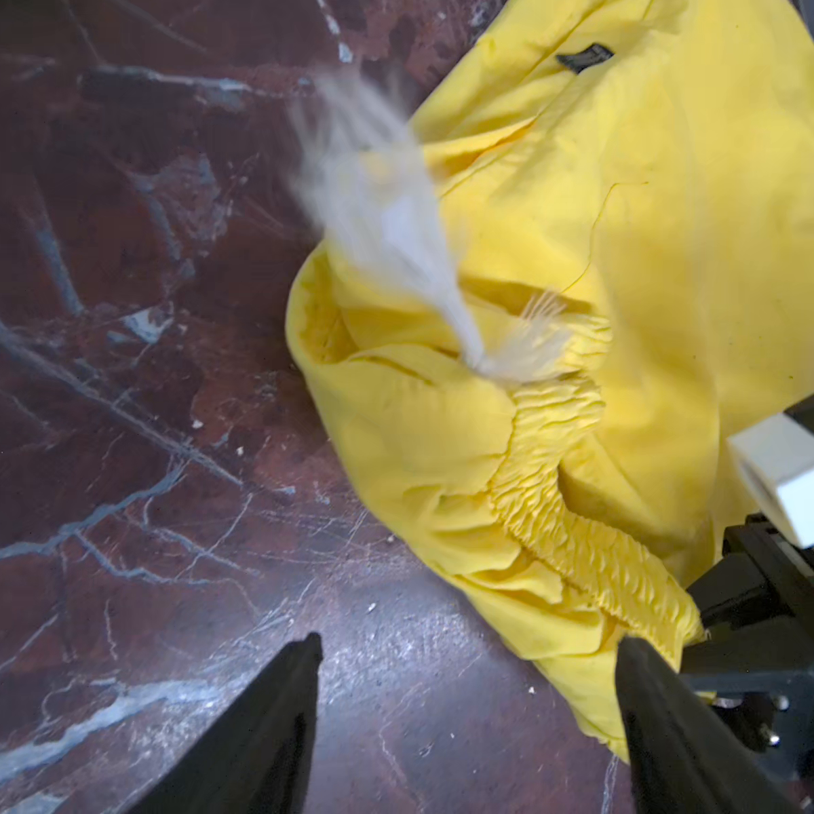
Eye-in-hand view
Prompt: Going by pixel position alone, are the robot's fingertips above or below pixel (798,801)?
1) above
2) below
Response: 1

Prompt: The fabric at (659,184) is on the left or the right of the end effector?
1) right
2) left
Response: 1

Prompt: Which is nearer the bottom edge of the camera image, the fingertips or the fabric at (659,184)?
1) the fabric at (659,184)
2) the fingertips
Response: 2

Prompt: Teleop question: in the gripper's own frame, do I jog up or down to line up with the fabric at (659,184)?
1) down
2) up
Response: 2

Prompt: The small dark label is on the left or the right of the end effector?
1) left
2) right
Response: 2

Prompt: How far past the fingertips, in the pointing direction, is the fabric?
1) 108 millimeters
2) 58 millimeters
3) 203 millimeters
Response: 3

